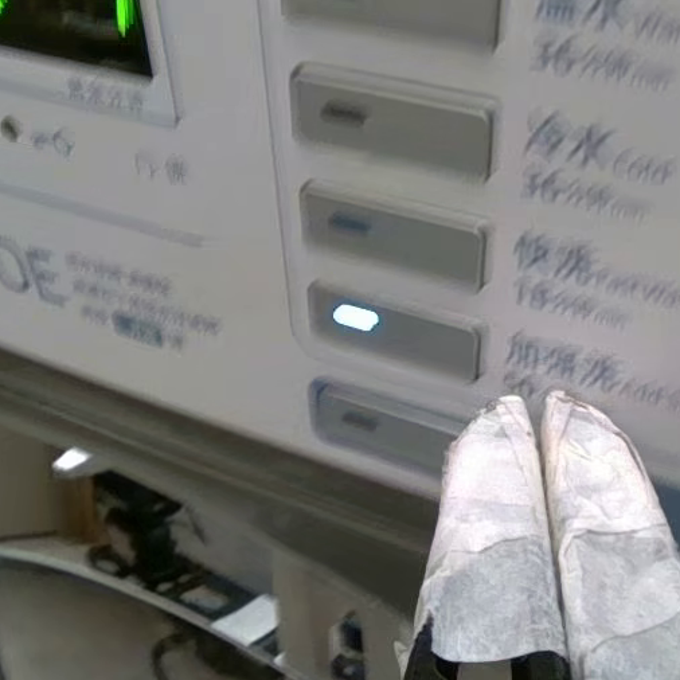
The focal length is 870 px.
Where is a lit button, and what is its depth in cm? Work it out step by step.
Location: (395, 325)
Endpoints: (308, 308), (480, 358)
Apparent size = √((480 - 308)² + (358 - 308)²) = 179 px
Real size ≈ 3.5 cm
Depth = focal length · real size / apparent size = 870 · 3.5 / 179 = 17.0 cm
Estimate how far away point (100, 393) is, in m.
0.207
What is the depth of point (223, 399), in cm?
19.1
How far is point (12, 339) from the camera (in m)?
0.210
